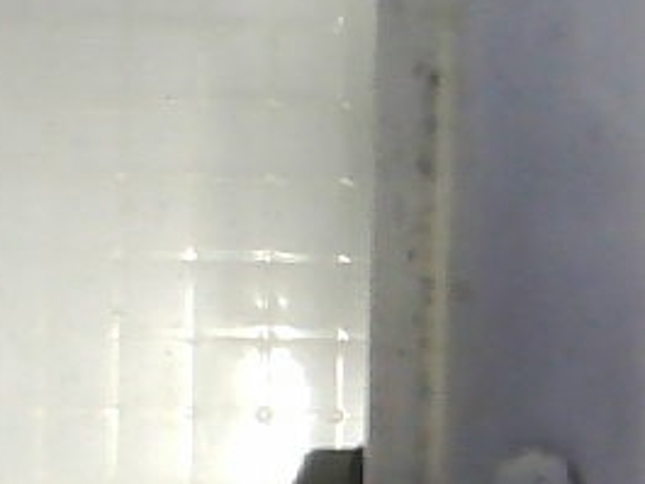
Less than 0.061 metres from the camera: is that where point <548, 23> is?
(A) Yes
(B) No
B
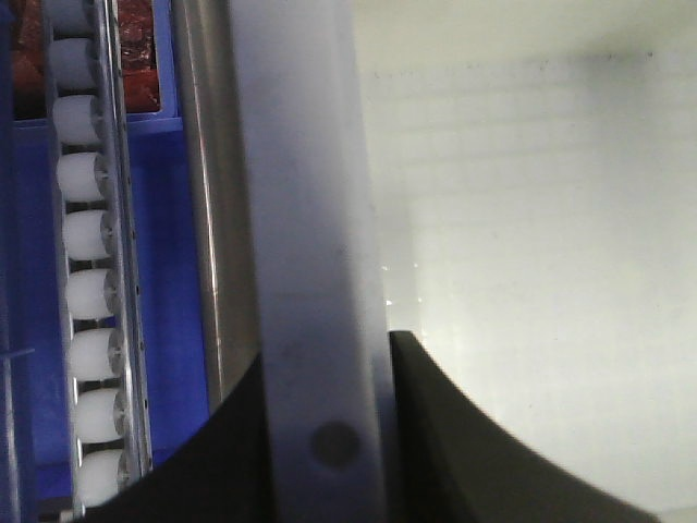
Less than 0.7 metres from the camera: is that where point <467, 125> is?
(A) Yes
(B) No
A
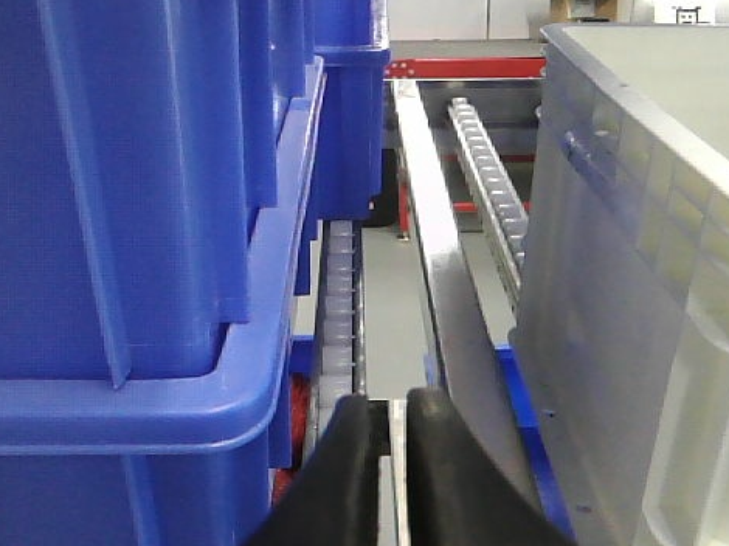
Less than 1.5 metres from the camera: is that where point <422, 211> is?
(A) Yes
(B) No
A
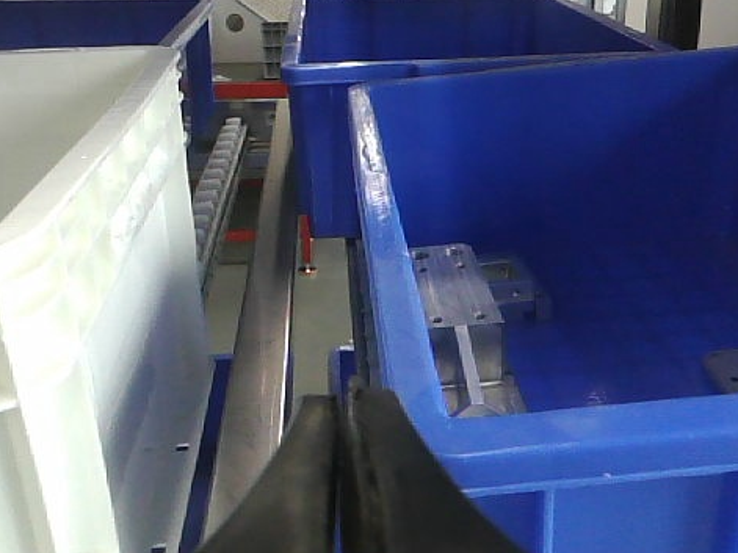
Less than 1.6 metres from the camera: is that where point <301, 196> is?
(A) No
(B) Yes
B
